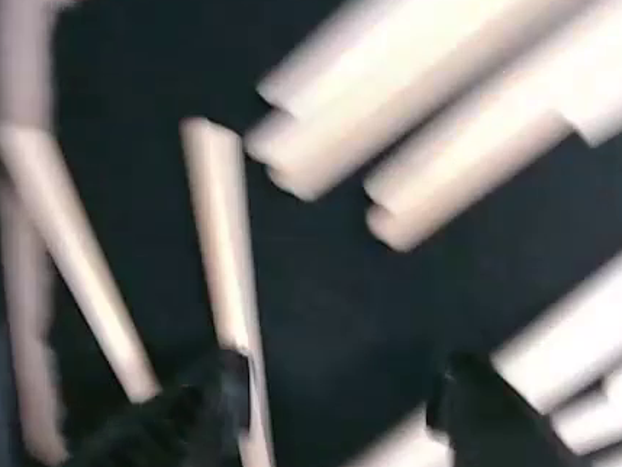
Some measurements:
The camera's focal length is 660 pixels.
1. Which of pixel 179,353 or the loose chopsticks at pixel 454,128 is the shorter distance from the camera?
The loose chopsticks at pixel 454,128.
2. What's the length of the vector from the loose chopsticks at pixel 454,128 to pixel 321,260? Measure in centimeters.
~3.5 cm
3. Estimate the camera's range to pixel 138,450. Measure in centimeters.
It's roughly 9.7 cm from the lens.
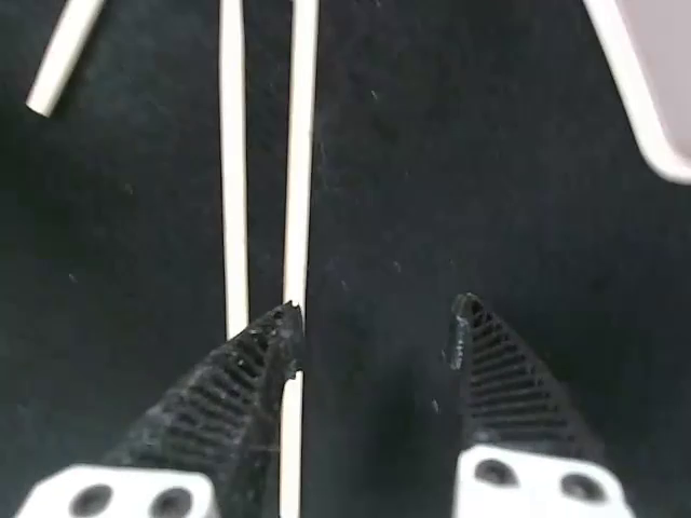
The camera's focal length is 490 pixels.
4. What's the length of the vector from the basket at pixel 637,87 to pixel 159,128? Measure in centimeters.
~14.4 cm
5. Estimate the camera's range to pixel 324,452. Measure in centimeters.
It's roughly 16.0 cm from the lens.
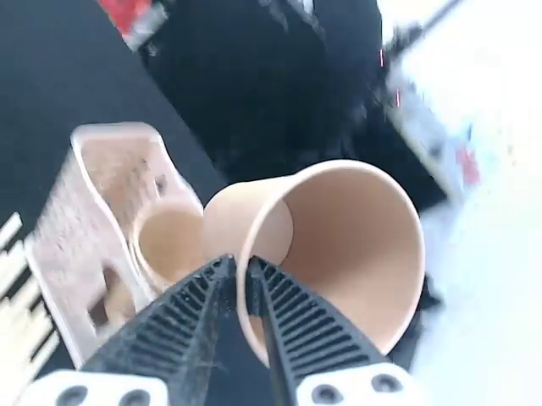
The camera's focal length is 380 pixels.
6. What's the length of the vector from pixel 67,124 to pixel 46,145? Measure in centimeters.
~4.1 cm
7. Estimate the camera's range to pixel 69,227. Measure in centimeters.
It's roughly 32.0 cm from the lens.
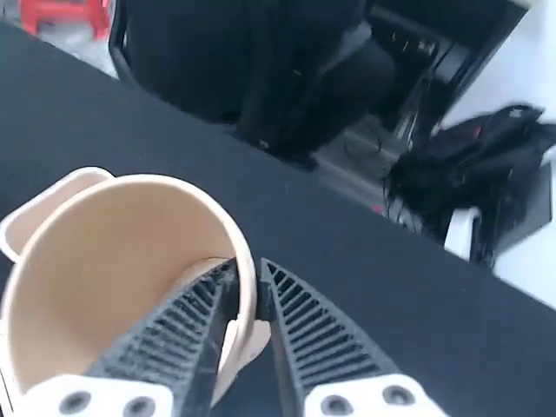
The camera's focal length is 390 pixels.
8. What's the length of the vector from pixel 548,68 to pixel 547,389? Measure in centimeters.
~84.9 cm
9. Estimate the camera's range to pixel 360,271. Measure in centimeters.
It's roughly 42.1 cm from the lens.
